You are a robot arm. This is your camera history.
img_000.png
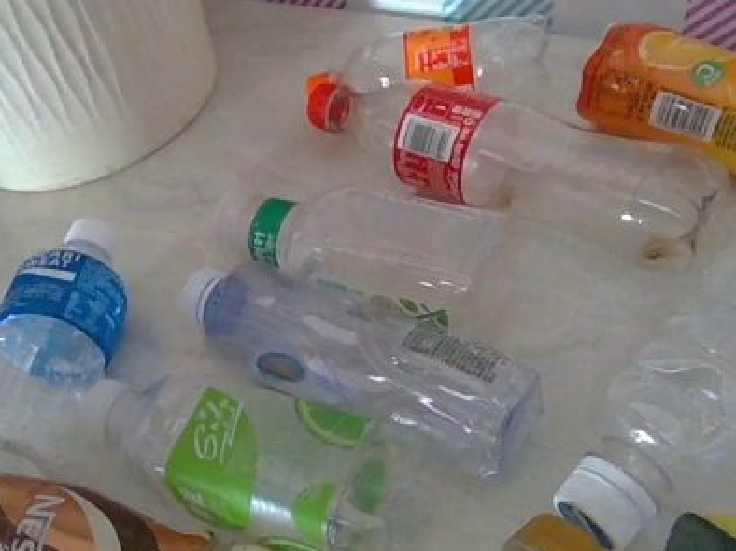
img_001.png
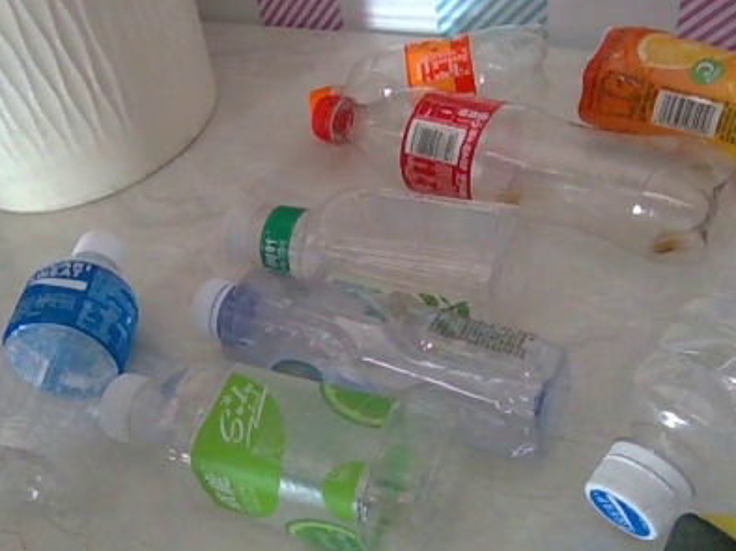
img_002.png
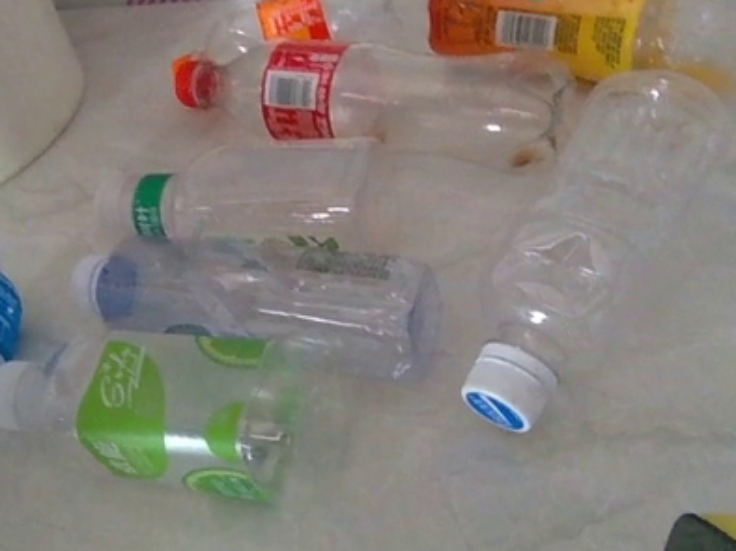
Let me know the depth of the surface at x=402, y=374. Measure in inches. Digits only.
12.3

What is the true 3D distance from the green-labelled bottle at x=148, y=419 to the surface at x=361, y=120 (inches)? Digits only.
8.3

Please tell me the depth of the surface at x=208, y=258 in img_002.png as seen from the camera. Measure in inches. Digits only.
13.6

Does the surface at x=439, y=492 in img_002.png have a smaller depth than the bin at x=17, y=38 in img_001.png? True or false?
True

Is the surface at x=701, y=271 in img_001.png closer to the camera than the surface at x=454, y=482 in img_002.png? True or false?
False

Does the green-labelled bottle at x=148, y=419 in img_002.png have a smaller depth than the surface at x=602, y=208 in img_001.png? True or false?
True

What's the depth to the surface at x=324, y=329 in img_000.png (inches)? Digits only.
13.1

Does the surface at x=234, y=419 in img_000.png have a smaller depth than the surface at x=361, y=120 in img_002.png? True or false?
True

